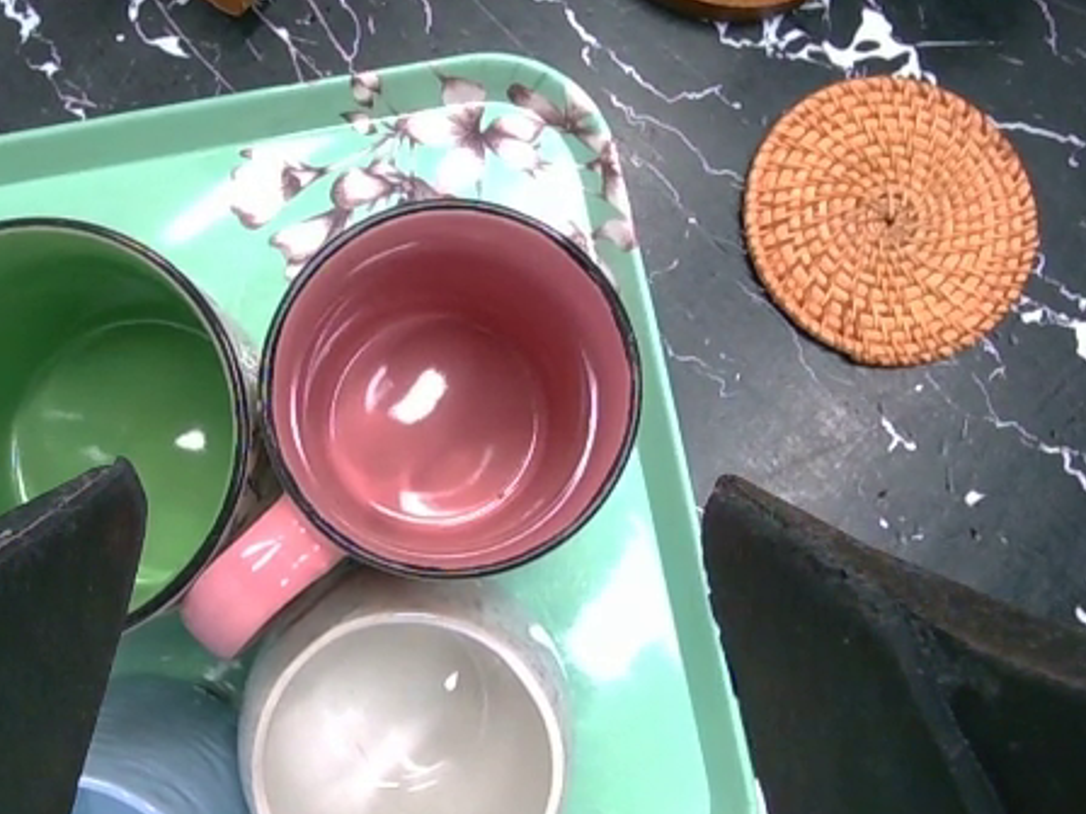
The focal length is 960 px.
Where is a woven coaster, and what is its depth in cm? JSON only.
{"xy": [890, 224], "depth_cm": 34.2}
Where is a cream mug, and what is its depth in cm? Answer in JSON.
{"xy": [406, 720], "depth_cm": 30.8}
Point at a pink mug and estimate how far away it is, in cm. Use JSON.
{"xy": [454, 357], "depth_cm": 32.6}
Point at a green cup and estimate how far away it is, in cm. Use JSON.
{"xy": [39, 347], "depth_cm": 30.1}
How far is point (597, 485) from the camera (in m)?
0.215
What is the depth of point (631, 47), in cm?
35.4
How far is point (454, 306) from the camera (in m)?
0.307
